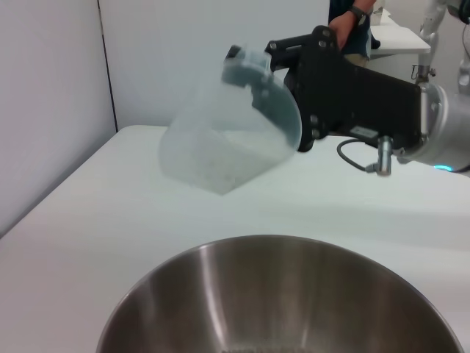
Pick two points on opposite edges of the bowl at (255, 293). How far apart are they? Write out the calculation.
True size ≈ 19.7 cm
Edges: (128, 294), (420, 294)
Apparent size = 420 − 128 = 292 px
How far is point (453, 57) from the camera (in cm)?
223.5
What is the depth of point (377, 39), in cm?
169.4
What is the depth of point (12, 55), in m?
0.551
